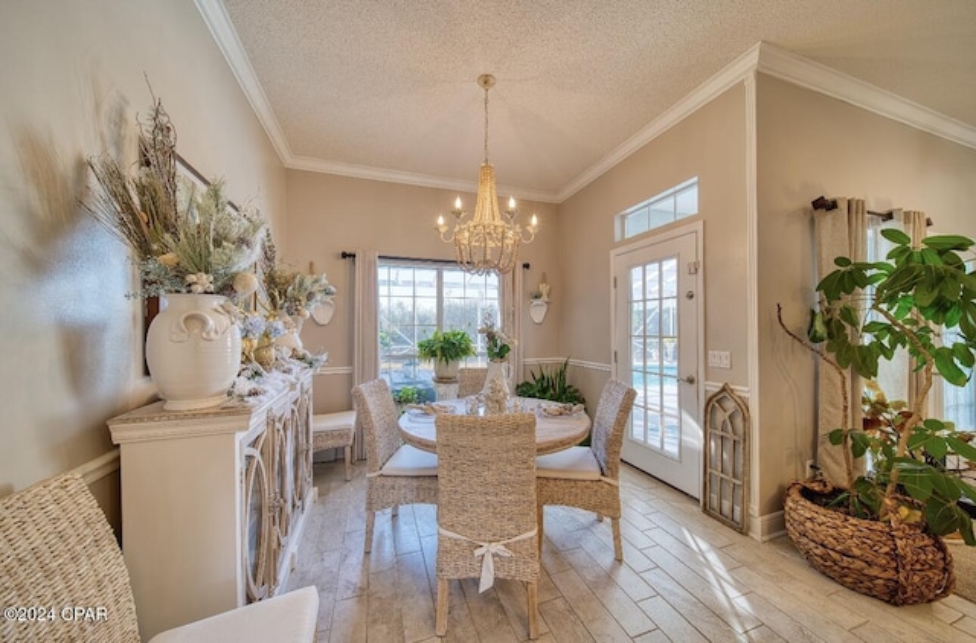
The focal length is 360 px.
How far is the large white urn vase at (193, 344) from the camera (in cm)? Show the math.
Edge pixels: (192, 293), (192, 410)
Actual size ≈ 36.3 cm
Size in the image = 410 − 293 = 117 px
Distance = focal length × actual size / size in the image = 360 × 36.3 / 117 = 111.7 cm
